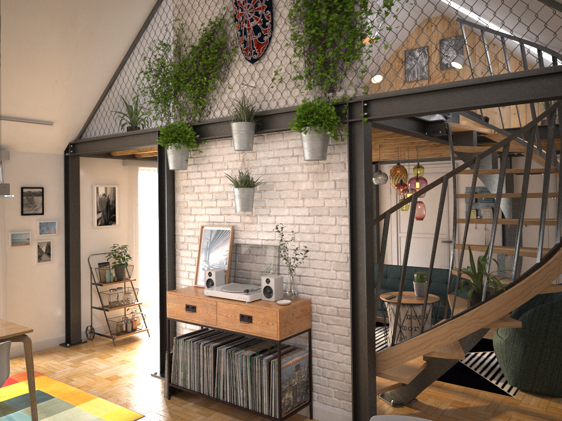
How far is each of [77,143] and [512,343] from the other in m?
5.24

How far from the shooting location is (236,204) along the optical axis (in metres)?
4.12

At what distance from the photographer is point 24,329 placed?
3.92 metres

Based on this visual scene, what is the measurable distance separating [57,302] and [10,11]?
3.44 meters

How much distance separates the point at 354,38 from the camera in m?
3.63

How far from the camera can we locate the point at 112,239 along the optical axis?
665 cm

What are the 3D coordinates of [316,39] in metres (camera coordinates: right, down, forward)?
(0.29, -1.20, 3.87)

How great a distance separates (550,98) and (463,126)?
6.34 feet

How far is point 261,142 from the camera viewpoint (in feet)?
14.0

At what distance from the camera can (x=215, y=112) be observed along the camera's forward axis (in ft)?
15.1

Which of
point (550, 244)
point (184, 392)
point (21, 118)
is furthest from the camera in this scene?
point (550, 244)

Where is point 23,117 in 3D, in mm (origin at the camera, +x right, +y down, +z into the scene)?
(-2826, -795, 5345)

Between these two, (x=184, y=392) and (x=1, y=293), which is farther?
(x=1, y=293)

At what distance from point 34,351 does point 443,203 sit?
197 inches

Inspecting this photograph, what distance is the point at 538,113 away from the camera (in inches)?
282

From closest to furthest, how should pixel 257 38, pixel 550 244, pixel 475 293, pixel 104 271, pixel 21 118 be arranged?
1. pixel 475 293
2. pixel 257 38
3. pixel 21 118
4. pixel 104 271
5. pixel 550 244

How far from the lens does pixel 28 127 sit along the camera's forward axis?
549cm

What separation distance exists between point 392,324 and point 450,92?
3.10 metres

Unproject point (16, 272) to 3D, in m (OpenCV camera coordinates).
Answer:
(-3.06, 0.96, 5.64)

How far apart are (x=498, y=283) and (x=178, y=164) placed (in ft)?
9.53

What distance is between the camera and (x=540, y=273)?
344 cm

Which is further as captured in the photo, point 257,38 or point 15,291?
point 15,291

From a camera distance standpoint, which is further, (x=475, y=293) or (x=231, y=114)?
(x=231, y=114)
